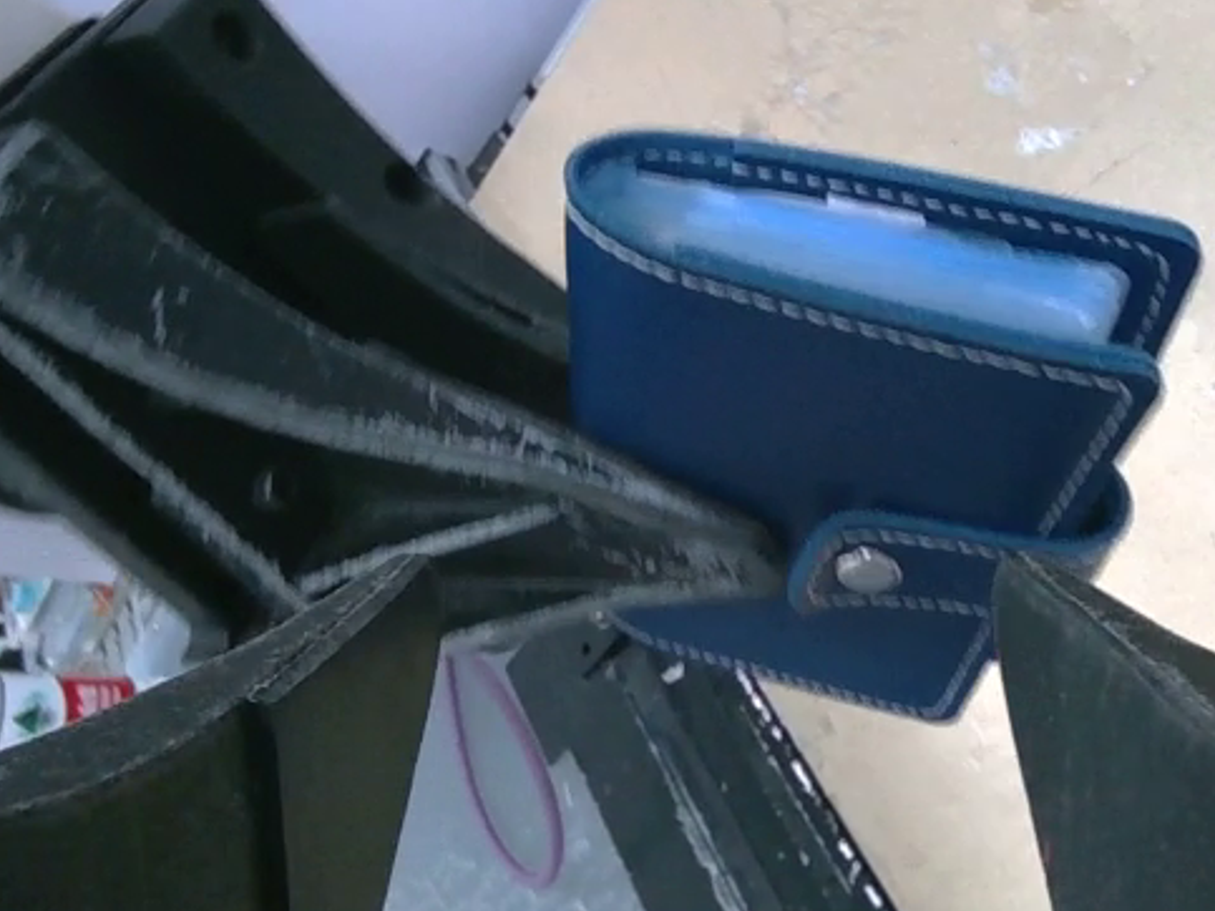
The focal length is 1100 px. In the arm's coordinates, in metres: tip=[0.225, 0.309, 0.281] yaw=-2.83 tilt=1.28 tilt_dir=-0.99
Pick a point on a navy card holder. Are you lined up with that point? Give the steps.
Navy card holder: at (874, 328)
Spot straight below the gripper: (862, 598)
Offset right in the picture ~ 0.035 m
Offset up in the picture ~ 0.021 m
Picture right, in the arm's axes = (cos(yaw), sin(yaw)) = (cos(-2.83), sin(-2.83)) = (-0.952, -0.307)
Picture up, in the arm's axes = (-sin(yaw), cos(yaw)) = (0.307, -0.952)
Move = offset right * picture right + offset up * picture up = 0.035 * (-0.952, -0.307) + 0.021 * (0.307, -0.952) = (-0.027, -0.031) m
Goal = tip + move = (0.225, 0.309) + (-0.027, -0.031) = (0.198, 0.278) m
Distance to move = sqrt((-0.027)**2 + (-0.031)**2) = 0.041 m
Lined up (within 0.02 m)? 0.041 >= 0.02, so no
